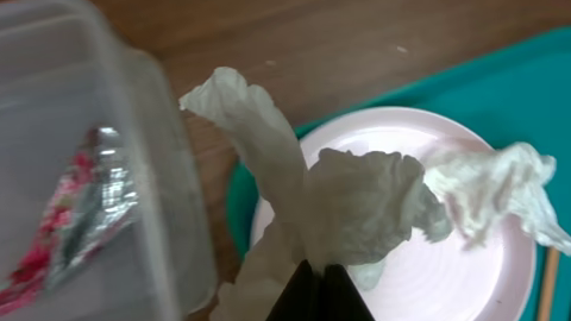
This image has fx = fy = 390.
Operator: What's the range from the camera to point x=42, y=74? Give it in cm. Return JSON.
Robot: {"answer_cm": 27.3}
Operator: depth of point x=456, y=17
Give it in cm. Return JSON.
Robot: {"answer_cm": 26.7}
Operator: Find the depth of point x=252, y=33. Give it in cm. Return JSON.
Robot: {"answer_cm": 28.2}
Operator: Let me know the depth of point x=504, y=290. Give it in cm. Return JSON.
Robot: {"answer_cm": 25.1}
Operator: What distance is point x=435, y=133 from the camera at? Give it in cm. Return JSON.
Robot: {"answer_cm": 24.9}
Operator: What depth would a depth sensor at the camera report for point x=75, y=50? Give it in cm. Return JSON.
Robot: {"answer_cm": 24.0}
